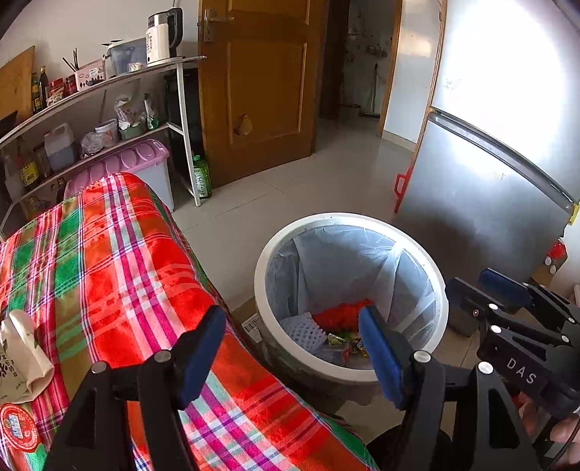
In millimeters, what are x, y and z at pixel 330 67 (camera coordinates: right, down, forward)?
(456, -1945, 2213)

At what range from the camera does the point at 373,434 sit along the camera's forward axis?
1.459 ft

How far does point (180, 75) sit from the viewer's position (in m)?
0.707

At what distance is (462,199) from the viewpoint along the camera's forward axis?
1.673ft

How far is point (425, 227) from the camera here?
0.645m

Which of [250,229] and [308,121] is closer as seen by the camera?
[250,229]

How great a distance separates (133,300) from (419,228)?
737 mm

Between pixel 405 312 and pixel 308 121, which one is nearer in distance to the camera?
pixel 405 312

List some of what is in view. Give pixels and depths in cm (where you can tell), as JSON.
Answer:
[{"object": "plaid tablecloth", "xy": [113, 266], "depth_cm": 20.1}, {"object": "white trash bin", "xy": [267, 252], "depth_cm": 28.8}, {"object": "paper food bag", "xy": [12, 355]}, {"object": "red lid", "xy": [18, 424]}]

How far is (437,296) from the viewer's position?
0.255 metres

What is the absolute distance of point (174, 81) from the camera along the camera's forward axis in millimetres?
974

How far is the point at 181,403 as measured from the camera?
54mm

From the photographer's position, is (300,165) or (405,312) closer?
(405,312)

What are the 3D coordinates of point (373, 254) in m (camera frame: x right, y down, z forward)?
(0.133, 0.029, 0.364)

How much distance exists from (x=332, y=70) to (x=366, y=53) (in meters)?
0.869

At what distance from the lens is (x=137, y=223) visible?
0.253m

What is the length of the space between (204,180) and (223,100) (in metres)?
0.419

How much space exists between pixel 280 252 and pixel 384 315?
0.701 ft
